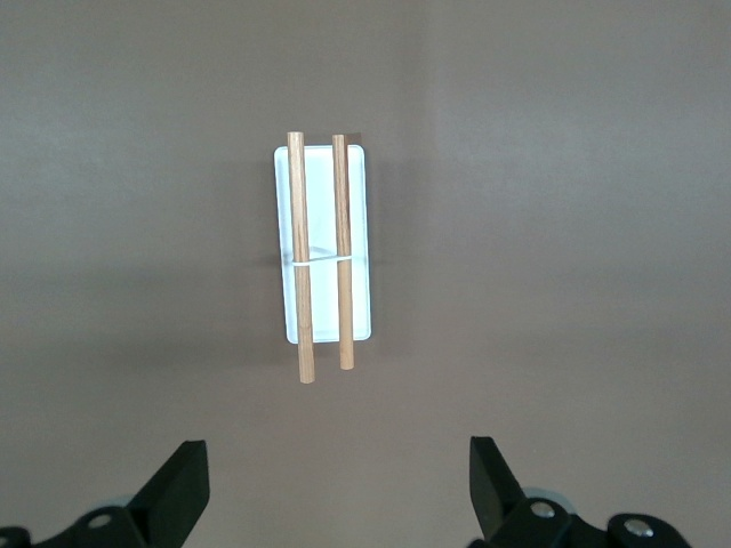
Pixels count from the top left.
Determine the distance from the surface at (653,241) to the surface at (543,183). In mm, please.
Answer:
around 174 mm
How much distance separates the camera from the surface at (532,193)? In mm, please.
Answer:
around 557 mm
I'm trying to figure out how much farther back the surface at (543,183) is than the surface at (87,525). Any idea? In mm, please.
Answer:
around 455 mm
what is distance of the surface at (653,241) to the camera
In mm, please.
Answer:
around 580 mm
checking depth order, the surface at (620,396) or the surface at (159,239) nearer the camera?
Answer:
the surface at (159,239)
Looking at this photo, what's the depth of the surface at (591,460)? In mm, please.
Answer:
around 626 mm
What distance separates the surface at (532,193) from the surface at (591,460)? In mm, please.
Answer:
around 389 mm
